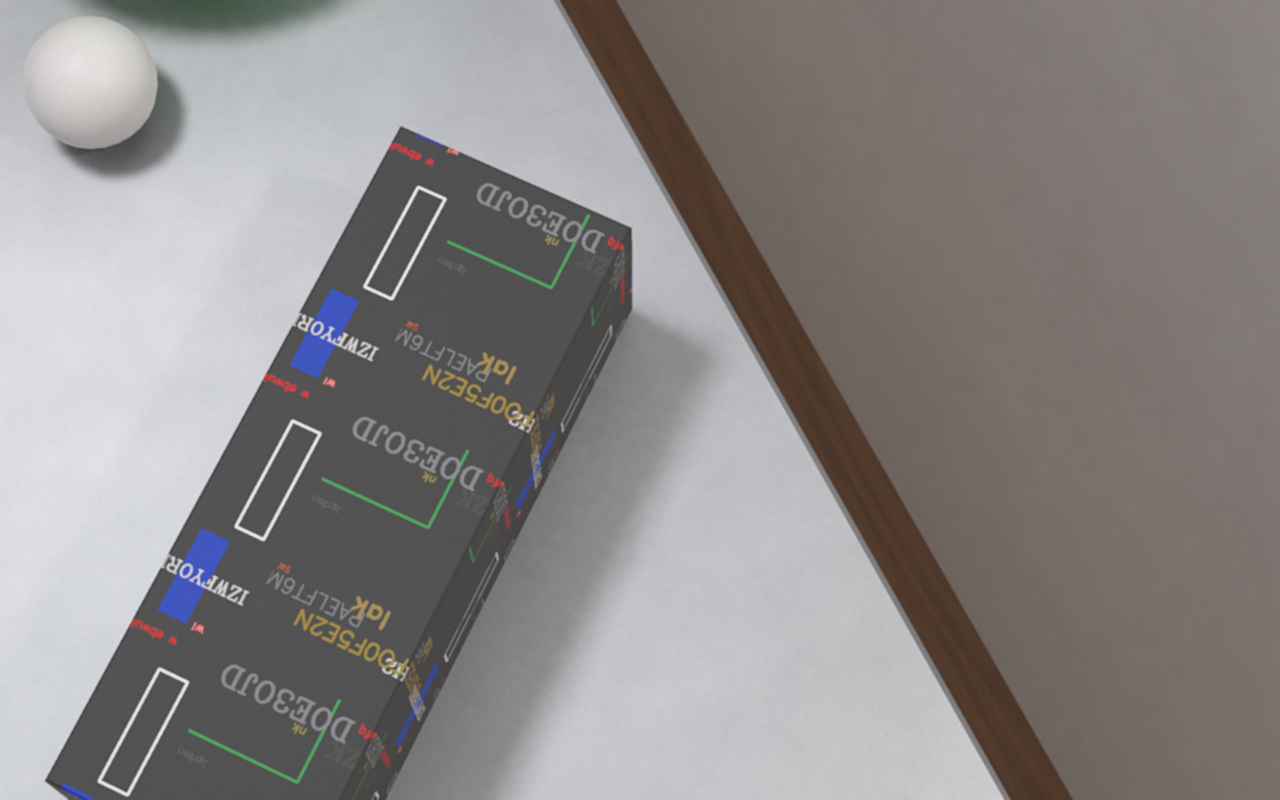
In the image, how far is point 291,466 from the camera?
706 millimetres

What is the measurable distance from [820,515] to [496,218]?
0.438 ft

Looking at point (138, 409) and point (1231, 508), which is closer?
point (138, 409)

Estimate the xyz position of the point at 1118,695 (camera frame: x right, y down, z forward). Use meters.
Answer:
(0.270, 0.167, 1.478)

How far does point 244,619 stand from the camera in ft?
2.274

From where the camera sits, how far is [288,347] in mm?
716

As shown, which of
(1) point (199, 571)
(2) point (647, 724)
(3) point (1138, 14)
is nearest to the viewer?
(1) point (199, 571)

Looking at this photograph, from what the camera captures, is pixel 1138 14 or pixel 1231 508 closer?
pixel 1138 14

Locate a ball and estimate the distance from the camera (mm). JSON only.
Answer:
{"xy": [90, 82], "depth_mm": 774}

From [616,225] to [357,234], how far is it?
0.072 meters

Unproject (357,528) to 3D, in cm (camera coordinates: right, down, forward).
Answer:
(-7.6, 3.4, 70.1)

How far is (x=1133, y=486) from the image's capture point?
1277 mm

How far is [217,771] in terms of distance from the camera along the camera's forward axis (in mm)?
681

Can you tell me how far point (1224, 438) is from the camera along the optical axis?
112.8 cm

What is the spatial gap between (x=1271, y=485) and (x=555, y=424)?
459 mm

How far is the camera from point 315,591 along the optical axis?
696 millimetres

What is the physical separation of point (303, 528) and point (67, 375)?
4.91 inches

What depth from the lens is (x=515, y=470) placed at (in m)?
0.716
